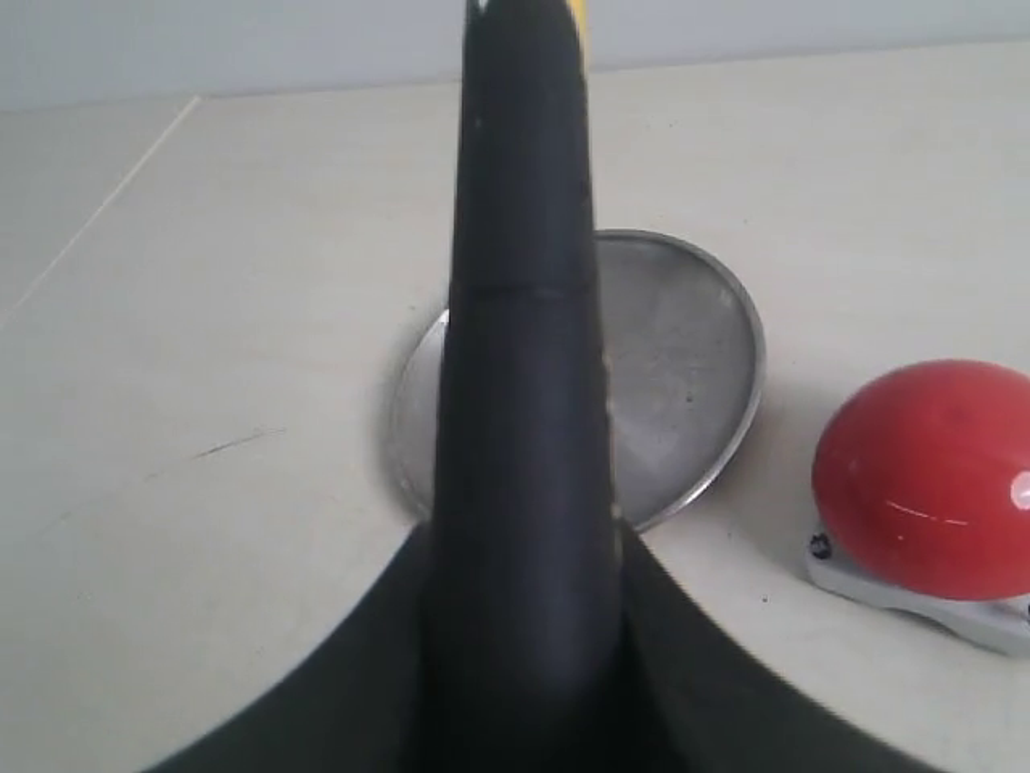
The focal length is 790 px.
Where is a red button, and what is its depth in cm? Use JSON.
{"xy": [921, 471], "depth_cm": 26.5}
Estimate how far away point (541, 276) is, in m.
0.09
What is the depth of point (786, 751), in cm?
6.3
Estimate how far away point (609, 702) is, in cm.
7.9
